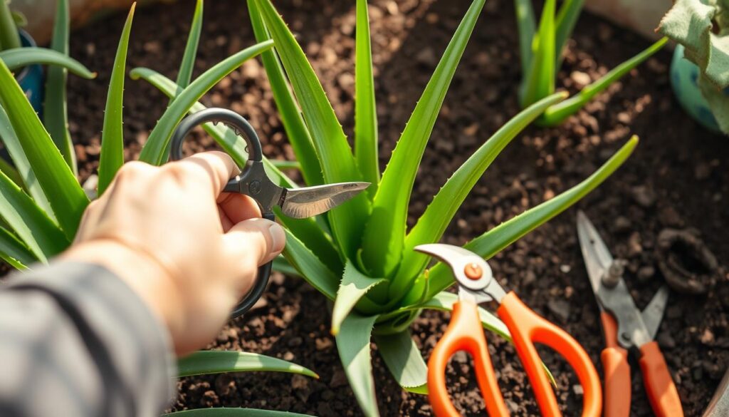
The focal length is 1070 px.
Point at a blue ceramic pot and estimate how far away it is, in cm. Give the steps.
Location: (31, 78)
Opposite edges: (24, 31), (38, 115)
Span in pixels = sqrt((38 - 24)**2 + (115 - 31)**2) = 85 px
True span ~ 6.0 cm
Depth = focal length * true span / span in pixels = 1070 * 6.0 / 85 = 75.5 cm
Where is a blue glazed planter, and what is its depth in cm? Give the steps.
Location: (690, 90)
Opposite edges: (673, 51), (711, 130)
Span in pixels = sqrt((711 - 673)**2 + (130 - 51)**2) = 88 px
True span ~ 6.7 cm
Depth = focal length * true span / span in pixels = 1070 * 6.7 / 88 = 81.5 cm
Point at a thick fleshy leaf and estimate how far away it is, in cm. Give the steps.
Location: (521, 224)
Opposite edges: (403, 302), (637, 142)
Span in pixels = sqrt((637 - 403)**2 + (302 - 142)**2) = 283 px
True span ~ 16.6 cm
Depth = focal length * true span / span in pixels = 1070 * 16.6 / 283 = 62.8 cm
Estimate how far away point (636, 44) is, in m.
0.895
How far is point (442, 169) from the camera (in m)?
0.818
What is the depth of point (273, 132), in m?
0.833
